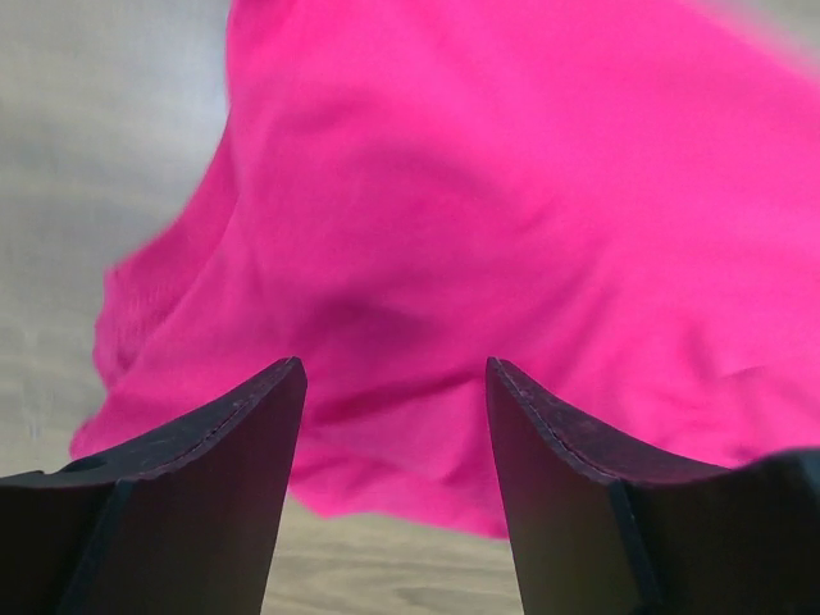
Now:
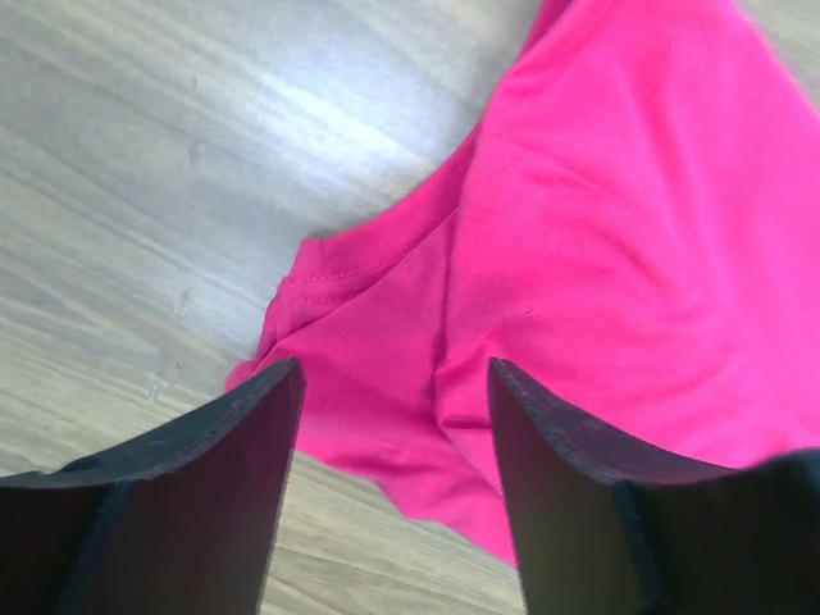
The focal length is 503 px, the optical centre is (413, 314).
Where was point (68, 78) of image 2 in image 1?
out of view
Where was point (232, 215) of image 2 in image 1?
[48, 223]
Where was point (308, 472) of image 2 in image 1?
hidden
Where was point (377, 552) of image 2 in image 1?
[323, 537]
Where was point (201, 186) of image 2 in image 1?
[2, 199]
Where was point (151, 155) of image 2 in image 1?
out of view
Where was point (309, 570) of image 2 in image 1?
hidden
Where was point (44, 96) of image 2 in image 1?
out of view
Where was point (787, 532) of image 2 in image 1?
on the gripper
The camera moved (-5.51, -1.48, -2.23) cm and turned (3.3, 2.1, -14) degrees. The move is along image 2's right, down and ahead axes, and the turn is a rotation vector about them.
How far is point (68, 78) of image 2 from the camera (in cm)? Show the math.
Same point in image 1: out of view, so can't triangulate
Depth by eye: about 18.3 cm
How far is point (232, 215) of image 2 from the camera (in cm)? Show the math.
Same point in image 1: (48, 223)
Lens distortion: small
With the camera's turn undone = (48, 223) rotated by (-3.3, -2.1, 14) degrees = (55, 162)
Disparity in x = 55 - 232 = -177 px
Pixels from centre = 55 - 413 = -358 px
Depth = (focal length * move right - pixels from centre * move ahead) / disparity = (503 * (-5.51) - (-358) * (-2.23)) / (-177) = (-2771.53 - 798.34) / (-177) = -3569.87 / (-177) = 20.2 cm
